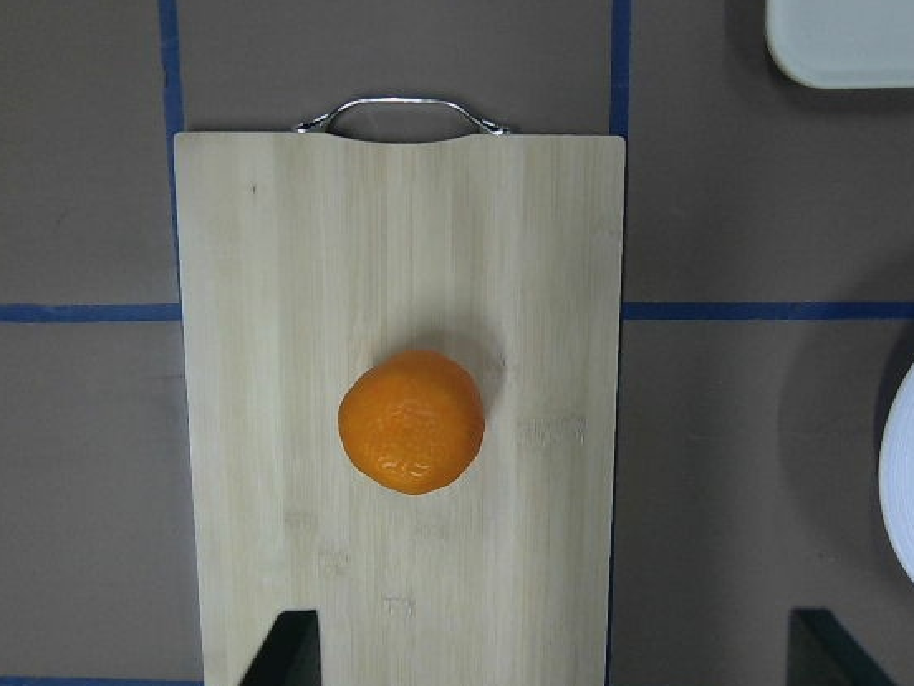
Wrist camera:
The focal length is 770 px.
- Give the depth of the orange at (411, 415) relative to the camera. Answer in centimetres.
- The camera is 36.3cm from the orange at (411, 415).
- To grasp the orange at (411, 415), what opening width is needed (centimetres)?
- I'd put it at 7.1cm.
